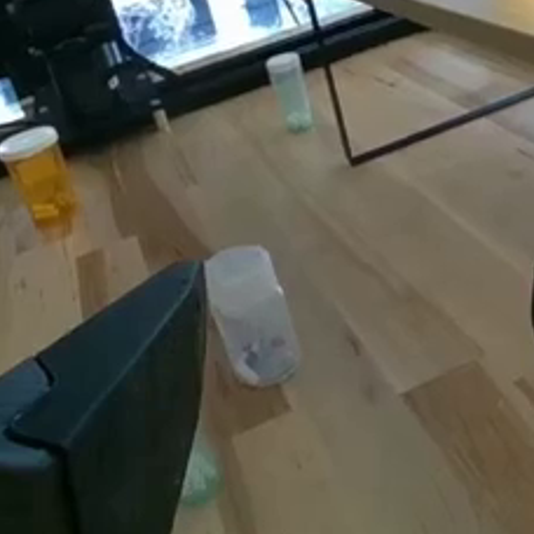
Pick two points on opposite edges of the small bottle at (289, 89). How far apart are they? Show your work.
Physical size ≈ 6.6 cm
Edges: (282, 54), (298, 131)
Apparent size = √((298 - 282)² + (131 - 54)²) = 79 px
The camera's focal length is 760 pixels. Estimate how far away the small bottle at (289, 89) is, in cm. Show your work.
Distance = focal length · physical size / apparent size = 760 · 6.6 / 79 = 63.5 cm
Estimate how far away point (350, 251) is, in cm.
44.2
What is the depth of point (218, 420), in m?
0.340
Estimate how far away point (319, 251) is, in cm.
45.0
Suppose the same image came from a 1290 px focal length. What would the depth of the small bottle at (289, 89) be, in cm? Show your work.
Distance = focal length · physical size / apparent size = 1290 · 6.6 / 79 = 107.8 cm
